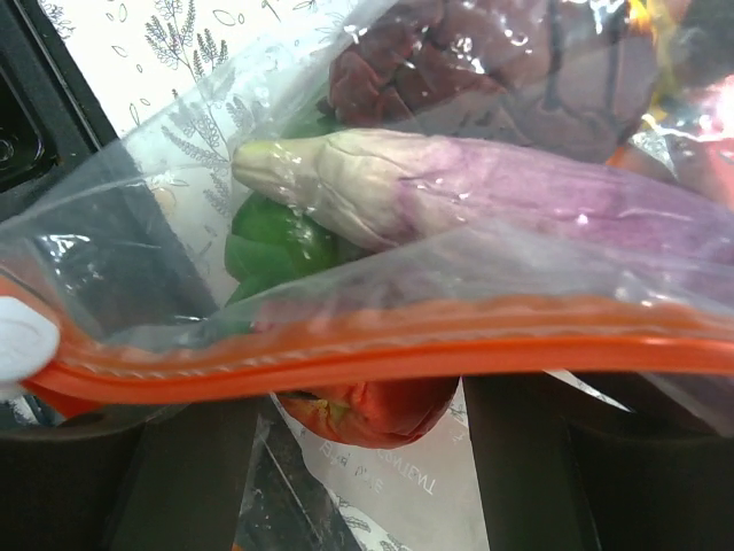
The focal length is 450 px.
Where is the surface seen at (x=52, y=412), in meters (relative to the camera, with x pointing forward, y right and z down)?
(0.161, -0.114, 0.048)

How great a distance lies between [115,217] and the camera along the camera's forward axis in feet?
0.547

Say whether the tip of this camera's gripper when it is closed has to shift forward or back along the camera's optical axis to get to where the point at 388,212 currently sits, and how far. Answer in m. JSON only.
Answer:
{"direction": "back", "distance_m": 0.045}

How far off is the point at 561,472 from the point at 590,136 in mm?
86

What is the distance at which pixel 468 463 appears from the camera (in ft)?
0.614

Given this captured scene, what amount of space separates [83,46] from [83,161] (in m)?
0.041

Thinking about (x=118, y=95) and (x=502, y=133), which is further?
(x=118, y=95)

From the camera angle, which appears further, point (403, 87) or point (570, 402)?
point (403, 87)

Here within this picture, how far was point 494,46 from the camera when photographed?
116 mm

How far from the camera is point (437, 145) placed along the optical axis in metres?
0.105

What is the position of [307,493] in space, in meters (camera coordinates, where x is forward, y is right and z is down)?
(0.177, -0.023, 0.084)

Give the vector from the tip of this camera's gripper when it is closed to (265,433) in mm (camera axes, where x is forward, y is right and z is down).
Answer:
(26, -38, 40)

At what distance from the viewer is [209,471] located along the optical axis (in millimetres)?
93

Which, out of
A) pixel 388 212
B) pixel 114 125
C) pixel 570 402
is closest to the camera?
pixel 570 402

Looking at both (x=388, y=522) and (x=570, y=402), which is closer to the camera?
(x=570, y=402)

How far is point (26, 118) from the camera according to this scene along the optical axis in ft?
0.525

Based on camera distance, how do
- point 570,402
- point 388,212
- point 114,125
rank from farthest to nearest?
point 114,125 > point 388,212 > point 570,402

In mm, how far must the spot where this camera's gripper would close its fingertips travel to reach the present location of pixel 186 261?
75

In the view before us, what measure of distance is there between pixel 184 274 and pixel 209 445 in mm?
92

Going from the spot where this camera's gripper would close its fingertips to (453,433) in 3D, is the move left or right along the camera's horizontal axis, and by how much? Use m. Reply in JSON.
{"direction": "right", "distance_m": 0.037}

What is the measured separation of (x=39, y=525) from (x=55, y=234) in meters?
0.146

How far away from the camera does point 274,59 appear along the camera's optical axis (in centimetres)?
17.4

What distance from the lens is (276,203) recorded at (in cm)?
11.7

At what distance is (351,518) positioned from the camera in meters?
0.179

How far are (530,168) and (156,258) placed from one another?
135 millimetres

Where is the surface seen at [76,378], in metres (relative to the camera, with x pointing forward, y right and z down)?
(0.094, -0.061, 0.021)

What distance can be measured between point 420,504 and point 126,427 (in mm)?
147
